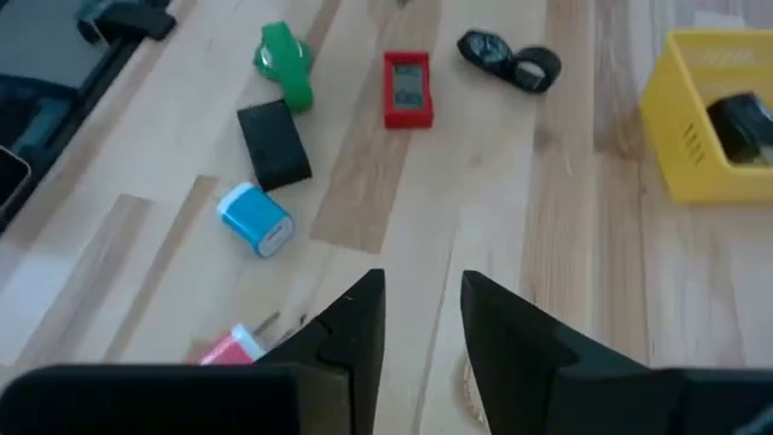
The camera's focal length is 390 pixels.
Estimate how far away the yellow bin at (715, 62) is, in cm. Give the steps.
Actual span ≈ 11.3 cm
Opposite edges: (707, 30), (707, 201)
Span in pixels = 201 − 30 = 171 px
Distance from the camera = focal length × actual span ÷ span in pixels = 390 × 11.3 ÷ 171 = 25.8 cm
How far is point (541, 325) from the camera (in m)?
0.07
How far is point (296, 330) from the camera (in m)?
0.23
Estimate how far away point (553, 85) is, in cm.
31.1
